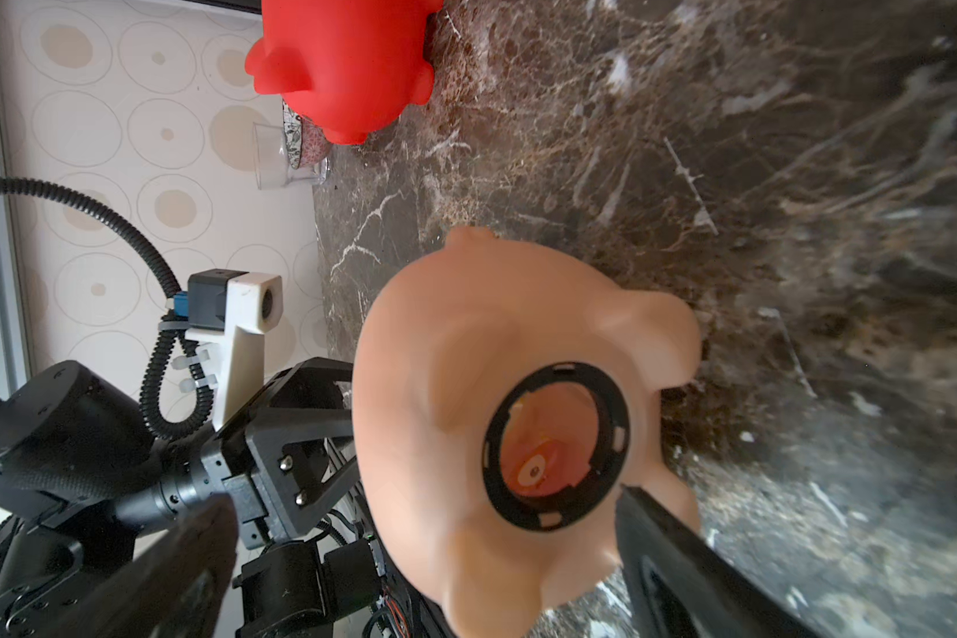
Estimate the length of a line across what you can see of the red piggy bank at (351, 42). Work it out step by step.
True size ≈ 9.6 cm
Edges: (264, 31), (422, 51)
Size in pixels = sqrt((422 - 264)^2 + (51 - 31)^2) = 159 px
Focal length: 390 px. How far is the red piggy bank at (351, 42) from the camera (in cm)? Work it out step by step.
Depth = focal length * true size / size in pixels = 390 * 9.6 / 159 = 23.5 cm
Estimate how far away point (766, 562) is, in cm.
11.6
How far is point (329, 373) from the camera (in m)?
0.283
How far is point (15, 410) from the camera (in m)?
0.211
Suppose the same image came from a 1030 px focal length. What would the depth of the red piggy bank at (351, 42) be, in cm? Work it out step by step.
Depth = focal length * true size / size in pixels = 1030 * 9.6 / 159 = 62.2 cm
